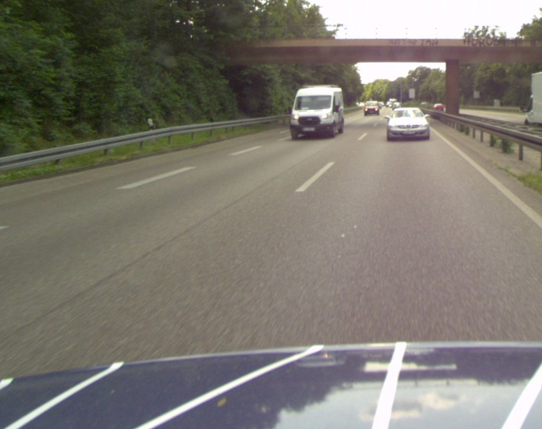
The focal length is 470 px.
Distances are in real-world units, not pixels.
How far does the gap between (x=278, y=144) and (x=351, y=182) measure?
10.6 metres

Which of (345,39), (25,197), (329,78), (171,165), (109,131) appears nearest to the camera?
(25,197)

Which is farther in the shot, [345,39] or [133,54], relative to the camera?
[345,39]

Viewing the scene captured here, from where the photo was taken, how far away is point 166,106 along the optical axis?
24.8 m

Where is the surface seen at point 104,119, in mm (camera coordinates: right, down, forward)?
(-6078, -3802, 20259)

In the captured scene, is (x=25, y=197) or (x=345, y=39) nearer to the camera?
(x=25, y=197)

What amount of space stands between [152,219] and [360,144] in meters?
11.9

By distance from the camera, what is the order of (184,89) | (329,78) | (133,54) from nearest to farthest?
(133,54), (184,89), (329,78)

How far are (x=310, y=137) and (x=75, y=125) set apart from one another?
9.77 meters

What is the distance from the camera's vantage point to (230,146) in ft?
67.9

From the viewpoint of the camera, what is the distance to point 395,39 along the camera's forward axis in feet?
100

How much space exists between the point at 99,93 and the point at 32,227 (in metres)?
13.1

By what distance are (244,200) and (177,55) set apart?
22495mm

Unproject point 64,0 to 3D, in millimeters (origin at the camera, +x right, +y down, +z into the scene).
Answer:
(-7957, -8577, 20331)

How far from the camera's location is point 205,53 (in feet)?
103

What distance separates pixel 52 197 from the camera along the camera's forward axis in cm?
1109

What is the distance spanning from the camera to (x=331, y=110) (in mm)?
21450

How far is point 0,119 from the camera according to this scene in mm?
16056

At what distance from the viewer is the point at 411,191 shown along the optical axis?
339 inches

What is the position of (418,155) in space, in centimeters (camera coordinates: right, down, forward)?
(448, -168, 1379)

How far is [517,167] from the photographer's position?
34.4 feet

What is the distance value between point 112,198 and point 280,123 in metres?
25.5

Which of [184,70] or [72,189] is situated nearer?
[72,189]
